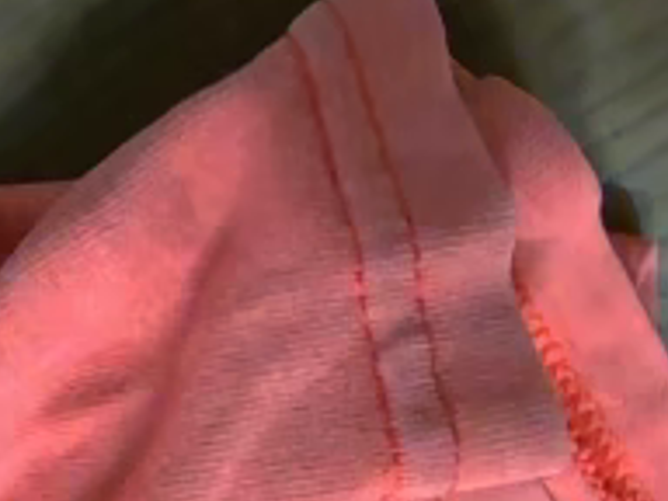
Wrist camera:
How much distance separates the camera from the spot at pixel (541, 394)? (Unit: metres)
0.124 m
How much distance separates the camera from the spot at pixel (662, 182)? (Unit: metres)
0.157 m
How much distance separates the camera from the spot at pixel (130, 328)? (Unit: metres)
0.133 m
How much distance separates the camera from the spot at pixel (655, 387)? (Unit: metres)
0.151 m
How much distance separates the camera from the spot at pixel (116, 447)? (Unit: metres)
0.136 m
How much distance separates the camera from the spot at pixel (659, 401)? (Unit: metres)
0.152 m
